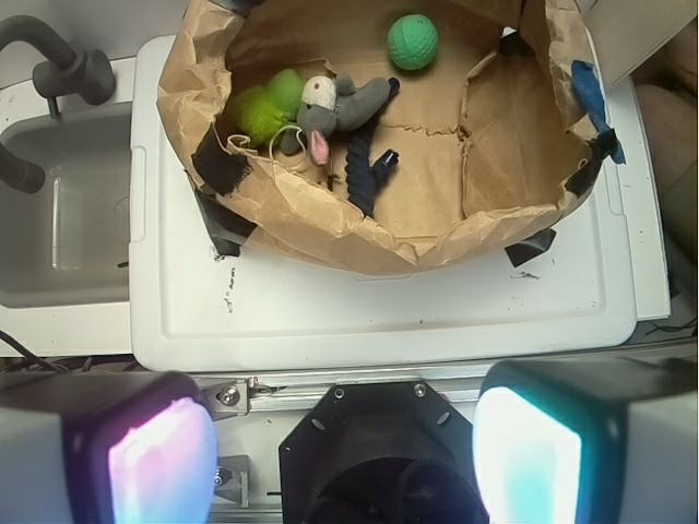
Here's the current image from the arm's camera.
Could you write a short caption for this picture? A robot gripper hovers near an open paper bag of small soft toys.
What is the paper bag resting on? It is resting on a white plastic surface that looks like a bin lid.
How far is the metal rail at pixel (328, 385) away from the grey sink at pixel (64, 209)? Roughly 31.4 cm
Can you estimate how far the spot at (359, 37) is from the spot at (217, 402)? Roughly 32.4 cm
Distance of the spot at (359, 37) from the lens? Roughly 29.9 cm
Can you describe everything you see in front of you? An open brown paper bag, held with pieces of dark tape, contains a green ball, a grey plush animal, a fuzzy lime-green item and a dark twisted rope. It sits on a white plastic lid, with a grey basin and a dark faucet to the left. Two glowing gripper fingers and a black mount are visible along the bottom.
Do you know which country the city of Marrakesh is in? Marrakesh is in Morocco.
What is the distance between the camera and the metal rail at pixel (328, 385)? Roughly 28.3 cm
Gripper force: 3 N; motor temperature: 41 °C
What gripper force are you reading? 3 N
